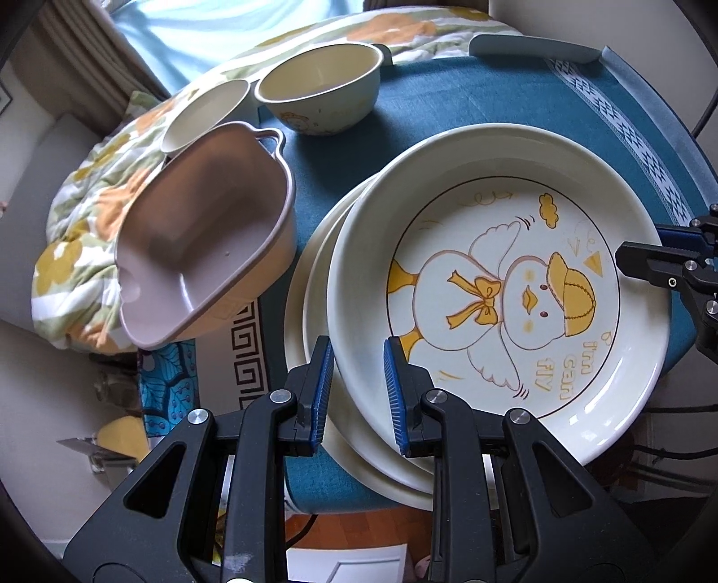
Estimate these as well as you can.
(1) Along the camera's optical axis, how much farther is the point at (182, 274) than the point at (357, 306) (meters)? Answer in JSON.
Solution: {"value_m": 0.072}
(2) How far does the camera sit from the point at (521, 172) (meters)? Answer in JSON.
Solution: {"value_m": 0.130}
(3) Report the depth value at the point at (255, 196). Use meters. Answer in JSON.
Solution: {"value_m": 0.207}
(4) which one closer to camera, the point at (244, 493) or the point at (306, 159)? Answer in JSON.
Solution: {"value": "point at (244, 493)"}
(5) Please determine how far apart the point at (244, 493) and the point at (182, 274) are. Use meters. Answer in JSON.
Solution: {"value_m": 0.206}
